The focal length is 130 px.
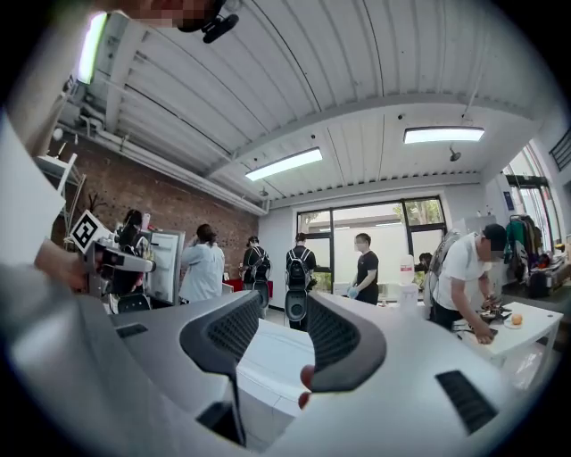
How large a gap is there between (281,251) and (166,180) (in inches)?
117.09

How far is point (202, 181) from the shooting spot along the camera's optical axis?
213.0cm

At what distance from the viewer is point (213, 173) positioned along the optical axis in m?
2.230

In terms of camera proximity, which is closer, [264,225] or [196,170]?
[196,170]

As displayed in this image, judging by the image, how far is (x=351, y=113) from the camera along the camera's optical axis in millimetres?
1065

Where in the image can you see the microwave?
(268, 356)

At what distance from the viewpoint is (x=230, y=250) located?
10.089 ft

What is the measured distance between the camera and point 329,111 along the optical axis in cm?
119.5

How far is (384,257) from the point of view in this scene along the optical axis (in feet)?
8.295

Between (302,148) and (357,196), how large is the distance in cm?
173.6

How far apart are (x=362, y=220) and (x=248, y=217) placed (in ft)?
9.722

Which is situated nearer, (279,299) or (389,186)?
(389,186)

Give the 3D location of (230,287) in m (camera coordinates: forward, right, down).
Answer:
(2.318, -1.050, 1.136)

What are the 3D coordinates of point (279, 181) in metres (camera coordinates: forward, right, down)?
(2.886, -0.146, -1.018)

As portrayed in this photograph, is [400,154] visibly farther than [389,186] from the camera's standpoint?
No

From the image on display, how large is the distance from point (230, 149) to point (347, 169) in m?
2.085

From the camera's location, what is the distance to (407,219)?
7.853 ft

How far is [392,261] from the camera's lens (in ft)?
7.978
